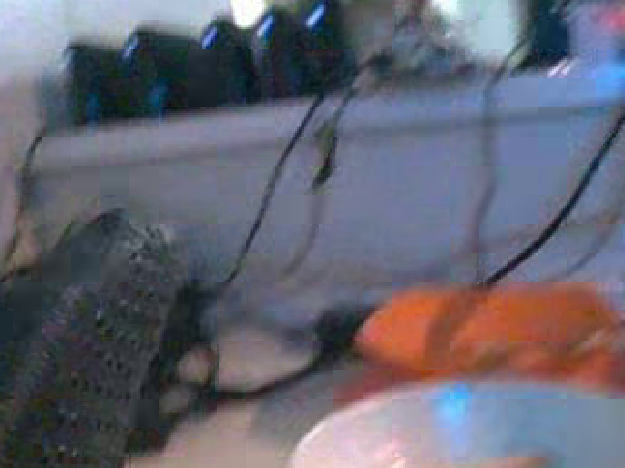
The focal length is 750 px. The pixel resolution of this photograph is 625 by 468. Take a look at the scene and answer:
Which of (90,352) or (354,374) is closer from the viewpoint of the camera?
(90,352)

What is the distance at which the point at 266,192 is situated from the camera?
0.725 m

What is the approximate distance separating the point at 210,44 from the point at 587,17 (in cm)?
38.5

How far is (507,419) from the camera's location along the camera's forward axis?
0.357m

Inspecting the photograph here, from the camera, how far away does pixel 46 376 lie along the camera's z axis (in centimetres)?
6.9

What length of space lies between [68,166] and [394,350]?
17.53 inches

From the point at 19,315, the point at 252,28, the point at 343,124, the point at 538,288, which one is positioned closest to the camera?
the point at 19,315

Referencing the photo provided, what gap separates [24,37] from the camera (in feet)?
2.778

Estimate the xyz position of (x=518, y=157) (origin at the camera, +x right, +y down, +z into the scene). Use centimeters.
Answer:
(17.8, -6.6, 62.8)

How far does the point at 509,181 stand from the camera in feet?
2.079

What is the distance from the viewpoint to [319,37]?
73.4cm

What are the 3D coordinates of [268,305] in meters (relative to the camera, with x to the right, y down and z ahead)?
(-0.043, 0.069, 0.732)

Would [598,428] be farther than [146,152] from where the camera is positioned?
No

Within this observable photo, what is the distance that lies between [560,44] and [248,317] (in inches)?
15.51

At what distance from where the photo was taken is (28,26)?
33.62 inches

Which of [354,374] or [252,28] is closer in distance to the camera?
[354,374]

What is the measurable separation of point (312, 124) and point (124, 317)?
23.83 inches

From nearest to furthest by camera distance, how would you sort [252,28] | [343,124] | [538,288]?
[538,288]
[343,124]
[252,28]

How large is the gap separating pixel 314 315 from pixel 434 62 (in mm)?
263

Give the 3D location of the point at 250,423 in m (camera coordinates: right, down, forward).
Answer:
(-0.045, 0.137, 0.546)

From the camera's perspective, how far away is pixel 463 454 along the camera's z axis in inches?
14.03

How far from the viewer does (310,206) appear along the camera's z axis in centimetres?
70.7
